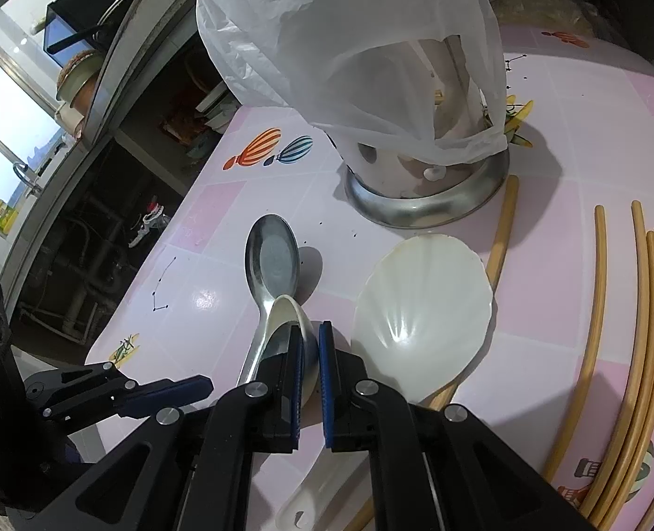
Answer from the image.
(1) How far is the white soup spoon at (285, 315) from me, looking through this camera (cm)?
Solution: 13.7 centimetres
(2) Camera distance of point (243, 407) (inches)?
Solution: 2.8 inches
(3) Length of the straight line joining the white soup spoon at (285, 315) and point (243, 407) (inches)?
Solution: 2.7 inches
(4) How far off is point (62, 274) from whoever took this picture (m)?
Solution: 1.005 metres
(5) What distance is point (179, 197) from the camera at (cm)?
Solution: 107.1 centimetres
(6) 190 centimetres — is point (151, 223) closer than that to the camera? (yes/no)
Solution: yes
